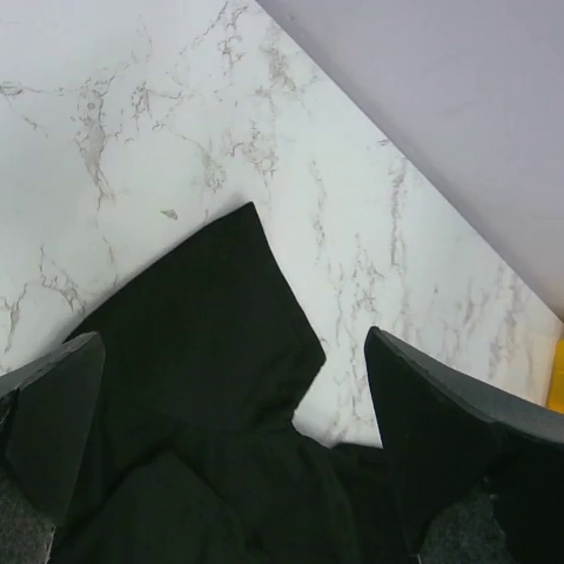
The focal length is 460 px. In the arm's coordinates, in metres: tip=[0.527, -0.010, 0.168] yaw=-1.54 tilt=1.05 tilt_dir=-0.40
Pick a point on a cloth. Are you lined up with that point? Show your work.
Cloth: pixel (200, 472)
Where the gripper would land if lowered vertically: (91, 322)
Error right in the image ≈ 0.074 m
Error up in the image ≈ -0.103 m
Image right, in the arm's axes = (cos(yaw), sin(yaw)) = (cos(-1.54), sin(-1.54)) = (0.031, -1.000)
Image up, in the arm's axes = (-sin(yaw), cos(yaw)) = (1.000, 0.031)
Move = error right · image right + error up · image up = 0.074 · (0.031, -1.000) + (-0.103) · (1.000, 0.031) = (-0.101, -0.077) m
Goal = tip + move = (0.527, -0.010) + (-0.101, -0.077) = (0.426, -0.087) m
Distance to move = √((-0.101)² + (-0.077)²) = 0.127 m
Lined up (within 0.02 m)? 0.127 ≥ 0.02, so no
